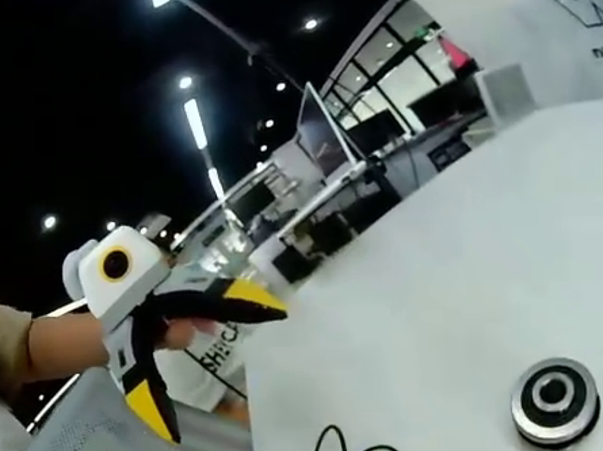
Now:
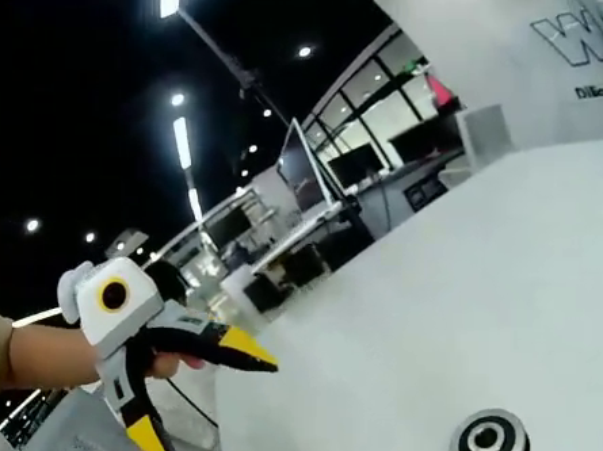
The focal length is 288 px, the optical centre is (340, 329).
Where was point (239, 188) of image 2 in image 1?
[259, 164]
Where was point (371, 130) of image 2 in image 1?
[389, 97]
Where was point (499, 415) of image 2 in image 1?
[566, 364]
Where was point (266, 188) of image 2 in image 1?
[287, 161]
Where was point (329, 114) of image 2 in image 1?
[345, 83]
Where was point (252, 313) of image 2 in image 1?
[282, 285]
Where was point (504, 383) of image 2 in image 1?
[562, 333]
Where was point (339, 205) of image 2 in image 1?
[363, 164]
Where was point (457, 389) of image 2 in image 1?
[509, 340]
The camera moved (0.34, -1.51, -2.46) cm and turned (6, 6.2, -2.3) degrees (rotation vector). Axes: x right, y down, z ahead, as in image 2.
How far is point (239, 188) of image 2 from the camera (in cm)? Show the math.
Same point in image 1: (259, 164)
Lens distortion: too large to triangulate
Depth ~ 435.8 cm
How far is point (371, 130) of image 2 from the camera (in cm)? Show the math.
Same point in image 1: (389, 97)
Lens distortion: too large to triangulate
Depth ~ 305.8 cm
